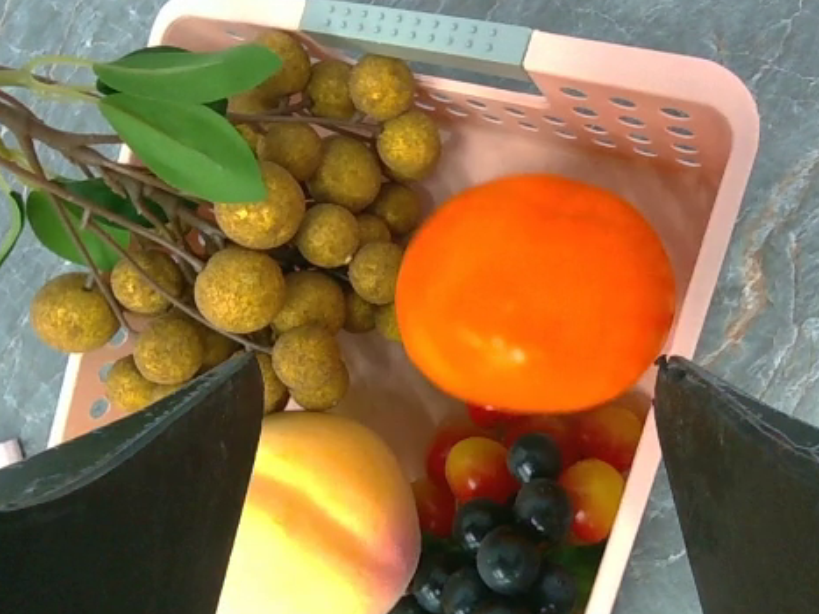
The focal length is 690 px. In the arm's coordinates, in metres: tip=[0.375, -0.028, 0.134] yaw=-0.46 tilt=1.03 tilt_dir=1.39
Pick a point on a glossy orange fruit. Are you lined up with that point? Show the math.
Glossy orange fruit: pixel (537, 290)
Going straight down, the gripper lands at: (525, 359)
Error right in the image ~ 0.004 m
Error up in the image ~ 0.020 m
Image right, in the arm's axes = (cos(yaw), sin(yaw)) = (cos(-0.46), sin(-0.46)) = (0.896, -0.444)
Image up, in the arm's axes = (-sin(yaw), cos(yaw)) = (0.444, 0.896)
Move = error right * image right + error up * image up = 0.004 * (0.896, -0.444) + 0.020 * (0.444, 0.896) = (0.012, 0.016) m
New position = tip + move = (0.375, -0.028) + (0.012, 0.016) = (0.387, -0.012) m
Distance to move = sqrt(0.012**2 + 0.016**2) = 0.02000 m
Lined up (within 0.02 m)? 0.02000 >= 0.02, so no
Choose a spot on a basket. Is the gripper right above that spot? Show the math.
Basket: pixel (653, 127)
Going straight down, the gripper lands at: (525, 359)
Error right in the image ~ 0.033 m
Error up in the image ~ 0.068 m
Image right, in the arm's axes = (cos(yaw), sin(yaw)) = (cos(-0.46), sin(-0.46)) = (0.896, -0.444)
Image up, in the arm's axes = (-sin(yaw), cos(yaw)) = (0.444, 0.896)
Move = error right * image right + error up * image up = 0.033 * (0.896, -0.444) + 0.068 * (0.444, 0.896) = (0.060, 0.046) m
New position = tip + move = (0.375, -0.028) + (0.060, 0.046) = (0.435, 0.018) m
Distance to move = sqrt(0.060**2 + 0.046**2) = 0.076 m
Lined up (within 0.02 m)? 0.076 >= 0.02, so no
